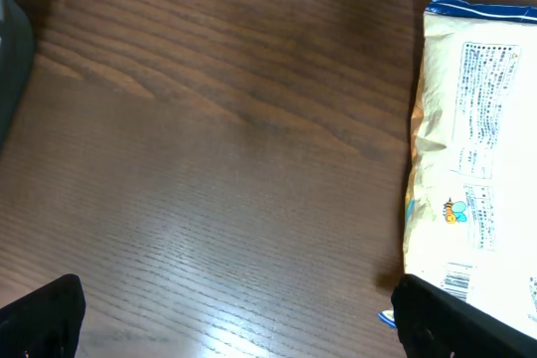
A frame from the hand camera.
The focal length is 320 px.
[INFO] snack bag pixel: x=486, y=170
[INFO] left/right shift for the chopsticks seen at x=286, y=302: not found
